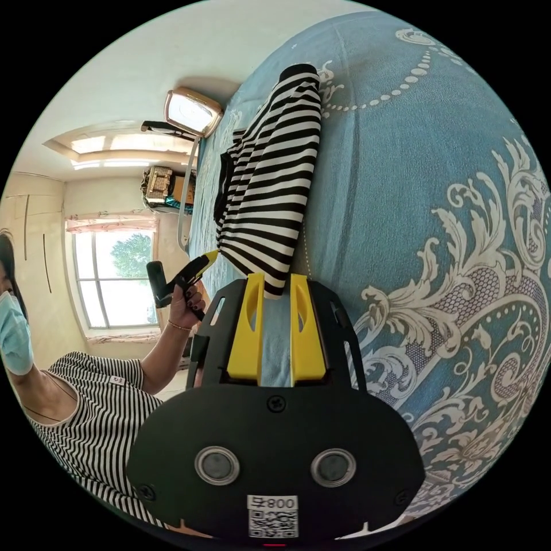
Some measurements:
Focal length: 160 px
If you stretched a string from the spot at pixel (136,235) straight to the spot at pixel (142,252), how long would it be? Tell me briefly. The spot at pixel (136,235) and the spot at pixel (142,252) sit about 46.0cm from each other.
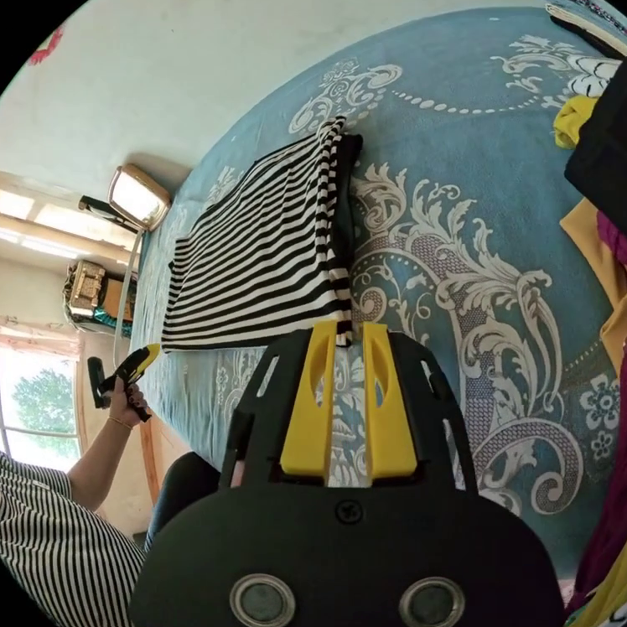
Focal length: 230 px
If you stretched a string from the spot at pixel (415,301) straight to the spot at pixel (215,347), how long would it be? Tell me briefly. The spot at pixel (415,301) and the spot at pixel (215,347) sit about 40.0cm from each other.
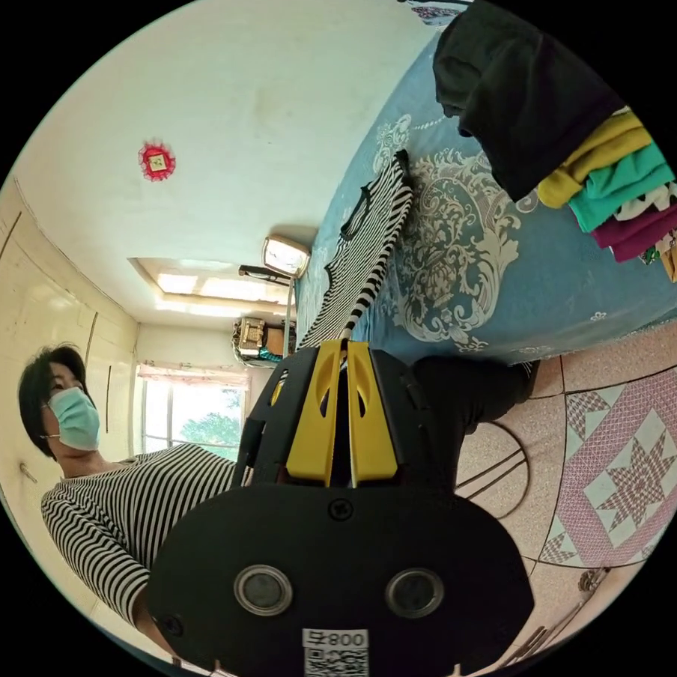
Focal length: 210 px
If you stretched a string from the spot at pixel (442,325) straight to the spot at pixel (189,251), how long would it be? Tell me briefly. The spot at pixel (442,325) and the spot at pixel (189,251) sit about 248.1cm from each other.
